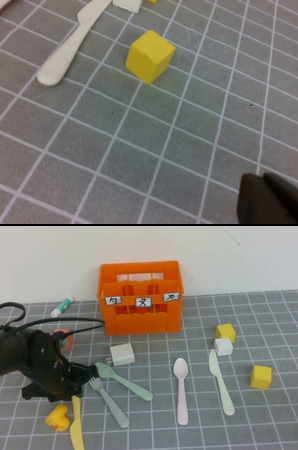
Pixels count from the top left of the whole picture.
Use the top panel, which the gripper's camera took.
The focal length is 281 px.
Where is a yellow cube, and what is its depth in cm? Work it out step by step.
Position in the image: (150, 56)
Endpoints: (135, 74), (162, 37)
Size in pixels = √((162 - 135)² + (74 - 37)²) = 46 px
True size ≈ 5.0 cm
Depth = focal length · true size / size in pixels = 281 · 5.0 / 46 = 30.5 cm
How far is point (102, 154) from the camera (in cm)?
25.6
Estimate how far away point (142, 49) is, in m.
0.287
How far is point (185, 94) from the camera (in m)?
0.318
